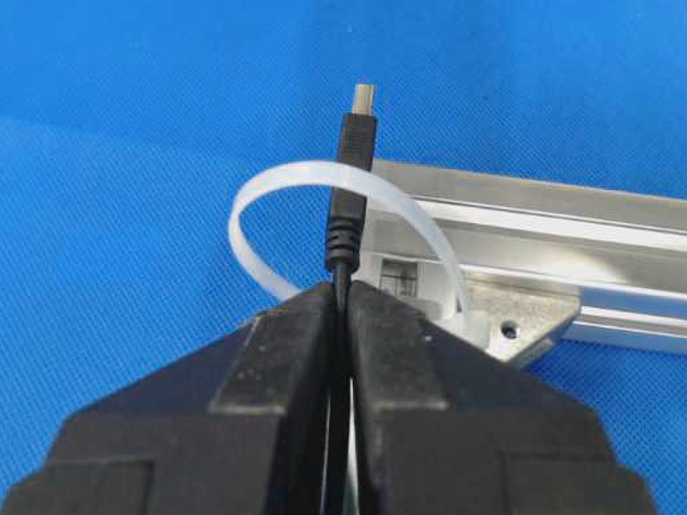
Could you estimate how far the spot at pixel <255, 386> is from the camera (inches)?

3.6

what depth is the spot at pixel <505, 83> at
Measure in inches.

9.4

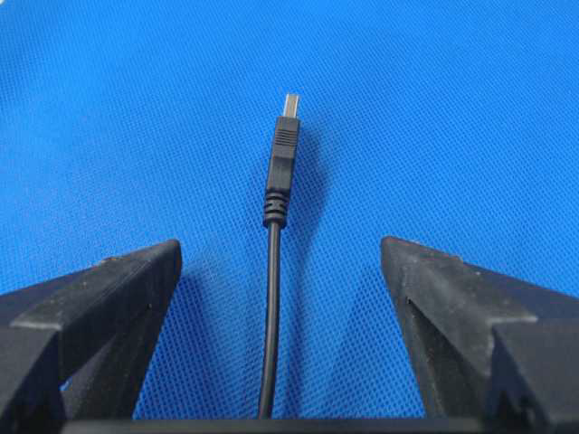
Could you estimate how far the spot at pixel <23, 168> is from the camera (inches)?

7.3

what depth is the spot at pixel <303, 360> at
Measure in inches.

5.7

